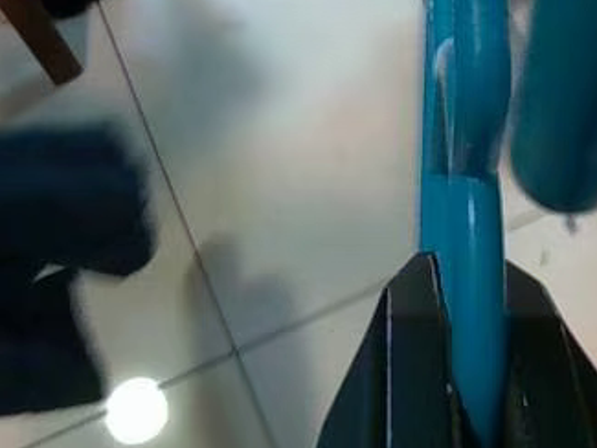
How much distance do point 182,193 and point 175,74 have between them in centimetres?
16.1

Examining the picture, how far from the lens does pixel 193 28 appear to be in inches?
37.86

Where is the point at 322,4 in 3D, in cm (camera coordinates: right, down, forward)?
(3.1, -28.4, 95.2)

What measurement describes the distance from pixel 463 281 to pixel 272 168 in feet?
2.659

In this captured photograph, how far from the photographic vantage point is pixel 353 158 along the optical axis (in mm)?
875

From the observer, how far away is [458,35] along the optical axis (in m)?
0.077

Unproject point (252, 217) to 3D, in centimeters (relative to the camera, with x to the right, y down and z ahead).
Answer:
(-5.1, -0.8, 86.8)

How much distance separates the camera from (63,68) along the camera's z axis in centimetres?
94.6

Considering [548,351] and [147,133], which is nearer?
[548,351]

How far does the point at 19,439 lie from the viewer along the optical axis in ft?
2.718

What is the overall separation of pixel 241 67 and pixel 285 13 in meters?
0.094

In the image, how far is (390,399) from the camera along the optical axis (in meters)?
0.071

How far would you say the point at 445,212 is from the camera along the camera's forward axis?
8.2cm

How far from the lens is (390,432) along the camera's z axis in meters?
0.068

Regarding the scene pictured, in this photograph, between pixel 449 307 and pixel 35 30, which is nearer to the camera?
pixel 449 307

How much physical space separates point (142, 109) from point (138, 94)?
0.071 feet

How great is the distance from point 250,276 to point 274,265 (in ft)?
0.095

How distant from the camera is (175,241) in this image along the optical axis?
2.843 feet

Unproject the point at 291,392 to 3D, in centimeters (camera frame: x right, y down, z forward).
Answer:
(-0.6, 17.5, 80.0)
